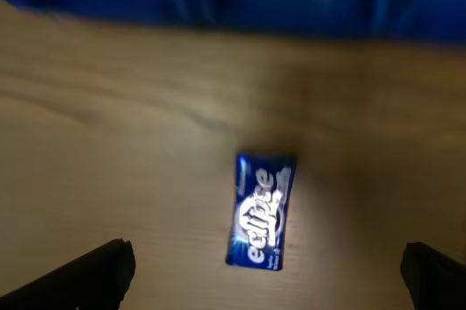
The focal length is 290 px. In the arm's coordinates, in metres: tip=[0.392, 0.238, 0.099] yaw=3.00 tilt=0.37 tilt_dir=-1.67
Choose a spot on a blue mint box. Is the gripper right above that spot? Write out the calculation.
Blue mint box: pixel (265, 172)
Where the gripper would land: (274, 185)
Error right in the picture ≈ -0.006 m
Error up in the picture ≈ 0.007 m
Picture right, in the arm's axes = (cos(yaw), sin(yaw)) = (cos(3.00), sin(3.00)) = (-0.990, 0.141)
Picture up, in the arm's axes = (-sin(yaw), cos(yaw)) = (-0.141, -0.990)
Move = error right * picture right + error up * picture up = -0.006 * (-0.990, 0.141) + 0.007 * (-0.141, -0.990) = (0.005, -0.008) m
Target = tip + move = (0.392, 0.238) + (0.005, -0.008) = (0.397, 0.230) m
Length of the move = sqrt(0.005^2 + (-0.008)^2) = 0.009 m
Lined up (within 0.02 m)? 0.009 < 0.02, so yes
